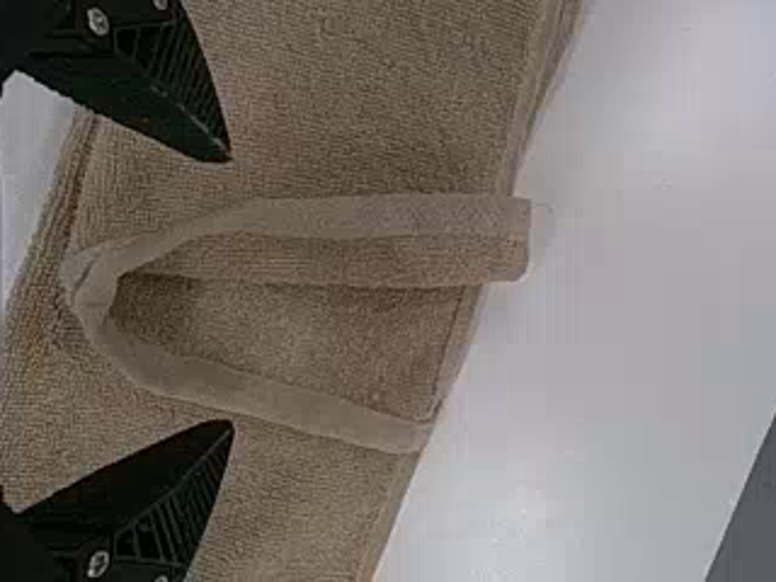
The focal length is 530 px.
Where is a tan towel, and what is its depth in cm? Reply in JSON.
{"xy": [248, 289], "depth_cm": 21.5}
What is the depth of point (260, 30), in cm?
19.3
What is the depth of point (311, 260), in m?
0.201
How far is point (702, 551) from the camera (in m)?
0.306
